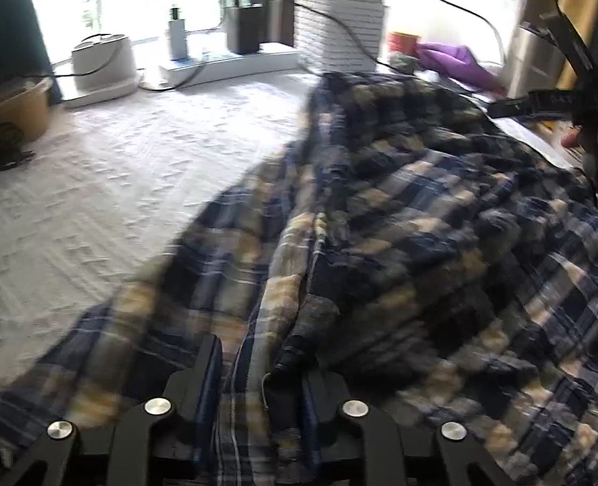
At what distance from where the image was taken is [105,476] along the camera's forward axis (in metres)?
0.05

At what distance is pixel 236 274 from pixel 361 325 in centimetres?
5.4

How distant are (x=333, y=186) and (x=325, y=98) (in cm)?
9.2

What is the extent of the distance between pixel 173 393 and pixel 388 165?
0.648 feet

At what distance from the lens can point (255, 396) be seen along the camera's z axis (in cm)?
9.2

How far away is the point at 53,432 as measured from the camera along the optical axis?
5.2 centimetres

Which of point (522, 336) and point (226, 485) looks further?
point (522, 336)

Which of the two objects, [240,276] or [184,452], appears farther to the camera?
[240,276]

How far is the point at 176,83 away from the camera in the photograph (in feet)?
1.03

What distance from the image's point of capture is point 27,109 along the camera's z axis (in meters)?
0.20

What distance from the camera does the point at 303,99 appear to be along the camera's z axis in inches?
12.27

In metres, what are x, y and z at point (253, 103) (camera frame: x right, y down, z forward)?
(-0.041, -0.135, 0.292)

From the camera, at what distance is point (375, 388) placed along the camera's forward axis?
0.374 feet

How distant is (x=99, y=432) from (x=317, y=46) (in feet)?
1.36

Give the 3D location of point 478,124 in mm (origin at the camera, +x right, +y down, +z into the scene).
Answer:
(179, -117, 272)

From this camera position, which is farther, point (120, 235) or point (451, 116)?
point (451, 116)

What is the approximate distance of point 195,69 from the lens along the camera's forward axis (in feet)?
1.03

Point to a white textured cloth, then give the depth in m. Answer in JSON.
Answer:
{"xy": [111, 178], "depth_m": 0.193}
